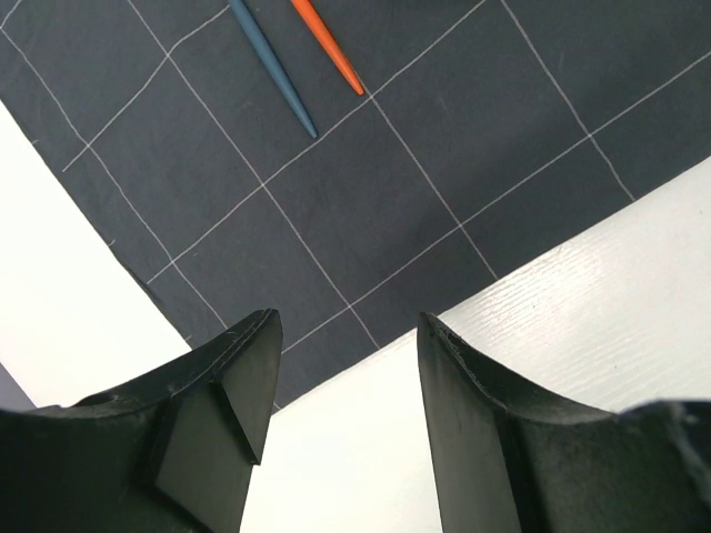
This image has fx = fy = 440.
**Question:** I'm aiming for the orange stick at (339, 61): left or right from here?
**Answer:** Left, no doubt.

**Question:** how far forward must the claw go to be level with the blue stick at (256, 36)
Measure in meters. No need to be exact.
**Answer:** 0.19 m along the approach axis.

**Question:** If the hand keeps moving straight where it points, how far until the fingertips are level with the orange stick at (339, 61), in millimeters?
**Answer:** I'd say 176 mm.

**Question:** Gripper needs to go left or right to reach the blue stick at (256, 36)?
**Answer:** Looks like left.

